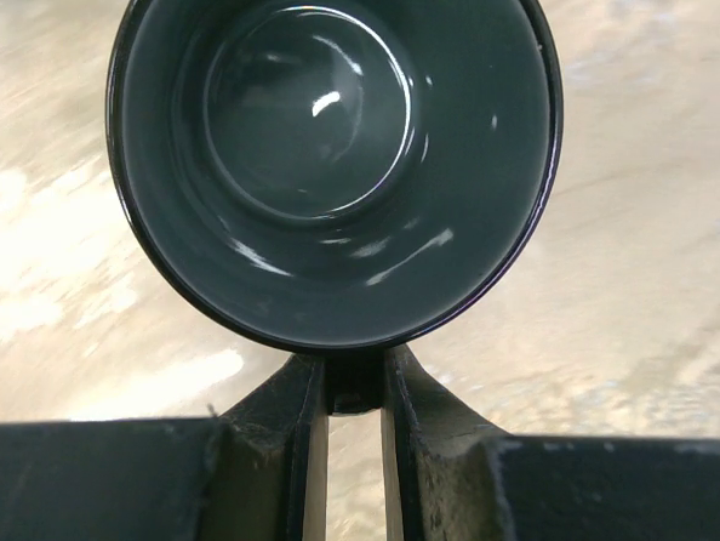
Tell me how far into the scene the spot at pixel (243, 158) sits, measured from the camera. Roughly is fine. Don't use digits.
fourteen centimetres

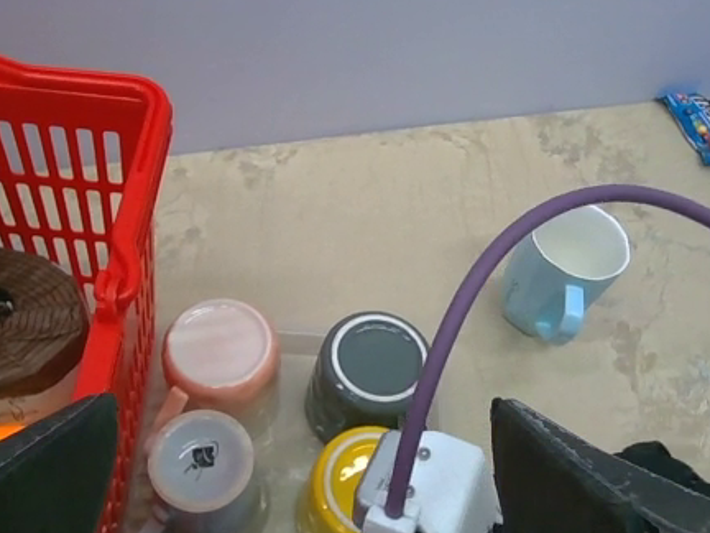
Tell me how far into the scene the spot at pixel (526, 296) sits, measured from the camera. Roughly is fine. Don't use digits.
fifty-five centimetres

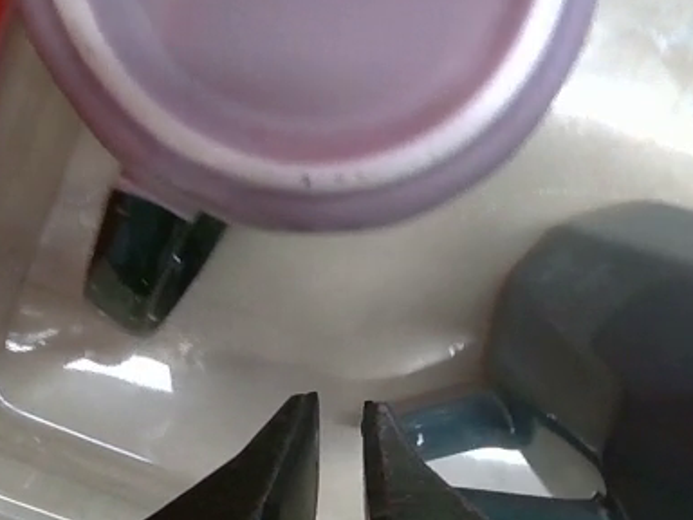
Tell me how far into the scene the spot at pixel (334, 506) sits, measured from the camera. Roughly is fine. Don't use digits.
twenty centimetres

